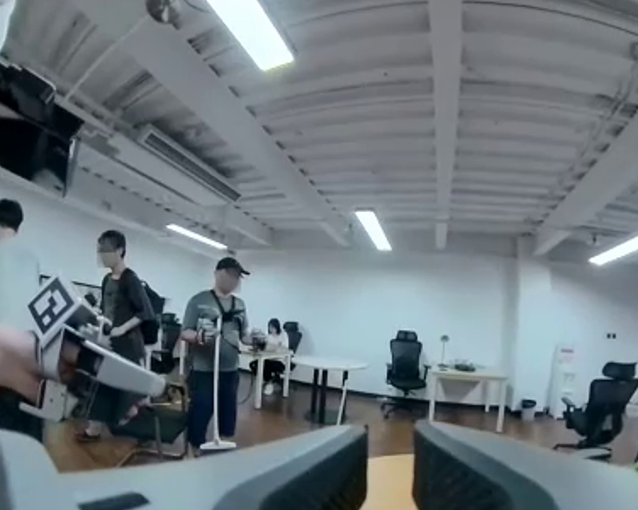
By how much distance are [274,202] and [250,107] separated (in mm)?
2029

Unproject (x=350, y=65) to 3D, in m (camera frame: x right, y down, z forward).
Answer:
(0.151, -1.361, 1.663)

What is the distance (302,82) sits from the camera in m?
1.891

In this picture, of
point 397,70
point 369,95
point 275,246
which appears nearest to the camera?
point 397,70

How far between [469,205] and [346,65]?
8.048 feet

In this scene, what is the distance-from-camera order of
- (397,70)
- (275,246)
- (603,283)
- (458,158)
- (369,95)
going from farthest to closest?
1. (275,246)
2. (603,283)
3. (458,158)
4. (369,95)
5. (397,70)

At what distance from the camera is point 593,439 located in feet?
3.404

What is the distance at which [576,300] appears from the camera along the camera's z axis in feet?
9.349

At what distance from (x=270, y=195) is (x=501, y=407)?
14.349ft

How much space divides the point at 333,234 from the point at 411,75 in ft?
9.588

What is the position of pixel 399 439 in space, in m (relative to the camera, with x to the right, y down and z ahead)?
(0.809, 2.070, 2.303)

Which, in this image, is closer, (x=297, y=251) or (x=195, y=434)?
(x=195, y=434)

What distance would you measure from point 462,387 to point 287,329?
3.233 meters

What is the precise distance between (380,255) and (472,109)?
2.997 m

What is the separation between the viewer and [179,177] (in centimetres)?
300.4

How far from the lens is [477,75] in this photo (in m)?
1.408

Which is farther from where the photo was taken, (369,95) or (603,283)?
(603,283)

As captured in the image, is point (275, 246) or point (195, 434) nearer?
point (195, 434)

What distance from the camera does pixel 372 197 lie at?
137.59 inches

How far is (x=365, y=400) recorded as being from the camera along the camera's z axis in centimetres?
373.0

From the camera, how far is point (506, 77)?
132.0 cm

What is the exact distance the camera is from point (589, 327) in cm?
260.7

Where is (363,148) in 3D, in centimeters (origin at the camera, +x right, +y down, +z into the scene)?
(41.7, -109.7, 254.1)
